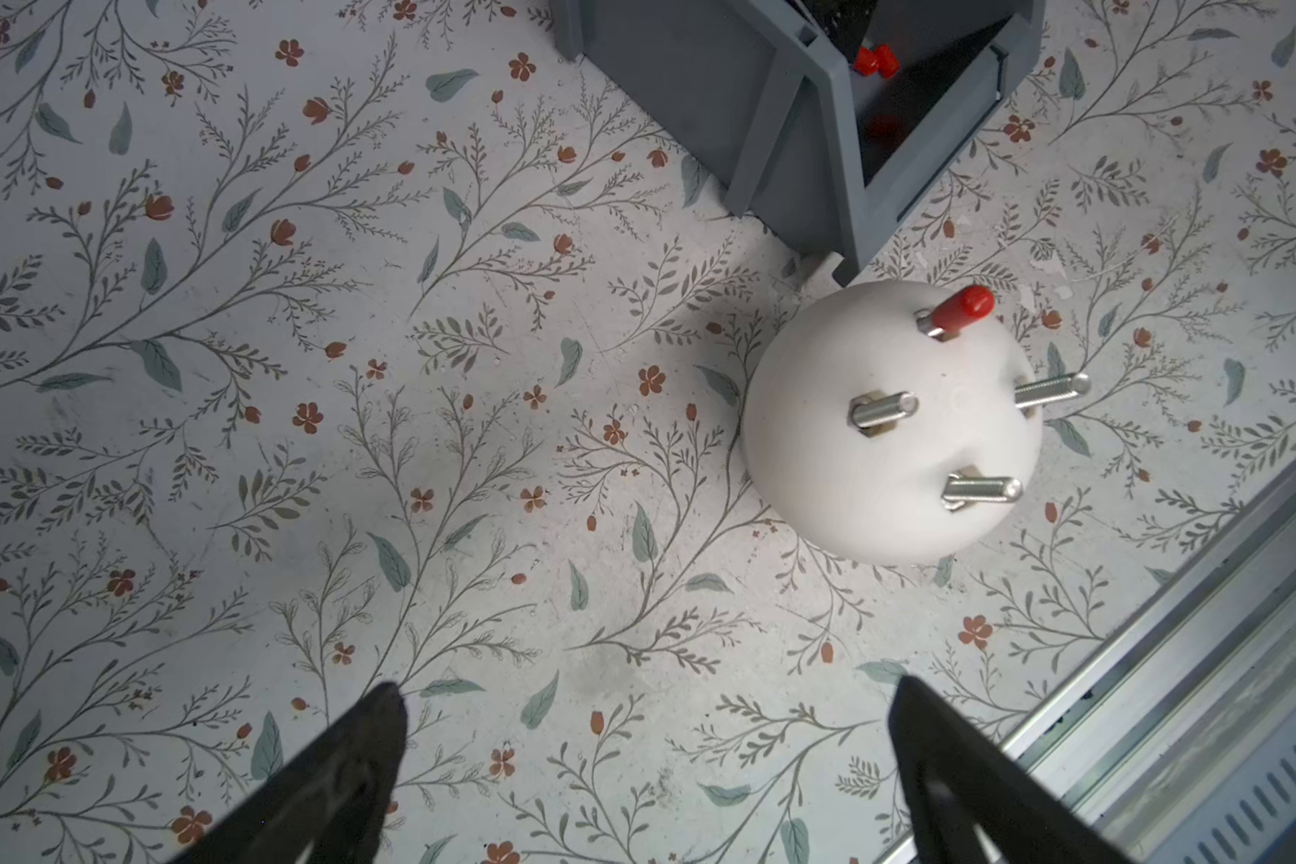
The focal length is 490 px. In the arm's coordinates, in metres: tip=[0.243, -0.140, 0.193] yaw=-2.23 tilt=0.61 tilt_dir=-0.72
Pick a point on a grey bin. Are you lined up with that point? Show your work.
Grey bin: at (738, 76)
Going straight down, the gripper lands at: (626, 574)
Gap right in the picture ≈ 0.050 m
Gap up in the picture ≈ 0.220 m
Picture right, in the arm's axes = (cos(yaw), sin(yaw)) = (cos(-2.23), sin(-2.23)) = (-0.612, -0.790)
Picture up, in the arm's axes = (-sin(yaw), cos(yaw)) = (0.790, -0.612)
Move = gap right * picture right + gap up * picture up = 0.050 * (-0.612, -0.790) + 0.220 * (0.790, -0.612) = (0.143, -0.174) m
Goal = tip + move = (0.243, -0.140) + (0.143, -0.174) = (0.386, -0.314) m
Distance to move = sqrt(0.143^2 + (-0.174)^2) = 0.225 m
Lined up (within 0.02 m)? 0.225 >= 0.02, so no
